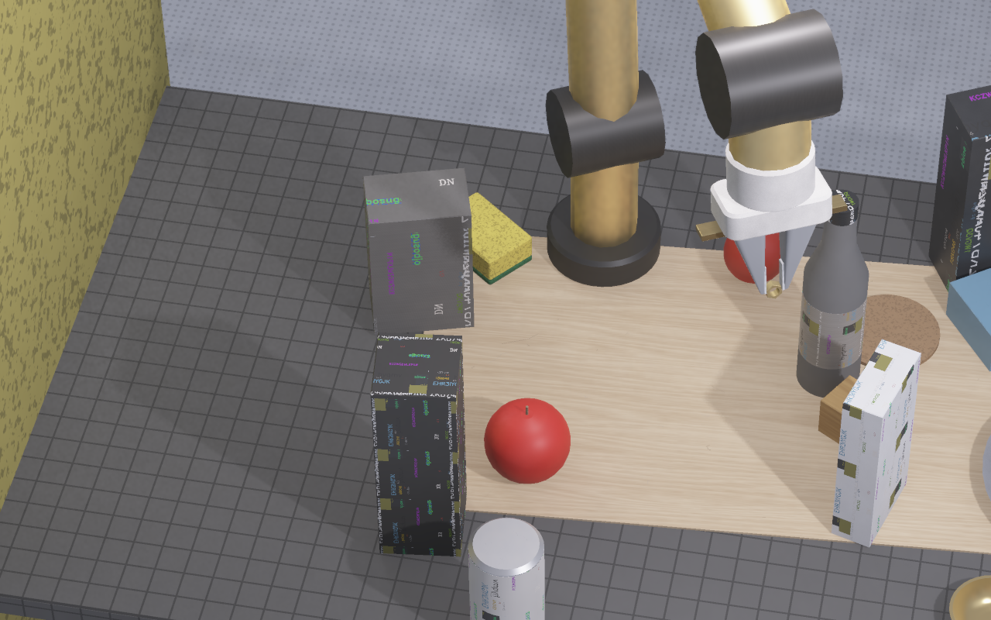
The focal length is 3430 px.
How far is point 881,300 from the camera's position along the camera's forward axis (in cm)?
332.2

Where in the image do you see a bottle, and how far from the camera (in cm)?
(833, 304), 314.9 cm

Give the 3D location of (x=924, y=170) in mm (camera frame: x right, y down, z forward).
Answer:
(583, -190, 4657)

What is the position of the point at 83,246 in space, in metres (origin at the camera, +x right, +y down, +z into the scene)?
(-0.399, -0.061, 3.321)

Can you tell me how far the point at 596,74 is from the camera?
3.183 metres

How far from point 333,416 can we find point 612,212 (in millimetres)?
335

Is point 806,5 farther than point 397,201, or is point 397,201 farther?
point 806,5

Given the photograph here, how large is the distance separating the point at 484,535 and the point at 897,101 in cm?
193.0

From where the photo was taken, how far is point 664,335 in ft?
10.823

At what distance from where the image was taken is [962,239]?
326.3cm

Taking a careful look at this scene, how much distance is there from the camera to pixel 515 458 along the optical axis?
312.4cm

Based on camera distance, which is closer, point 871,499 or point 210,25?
point 871,499

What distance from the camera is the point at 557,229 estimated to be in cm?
335.2

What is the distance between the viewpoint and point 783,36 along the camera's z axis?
8.732ft

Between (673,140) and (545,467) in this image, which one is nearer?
(545,467)

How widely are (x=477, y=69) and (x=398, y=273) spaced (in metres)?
1.594

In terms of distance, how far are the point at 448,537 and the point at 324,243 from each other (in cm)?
42.5

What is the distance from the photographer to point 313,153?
348.4 centimetres
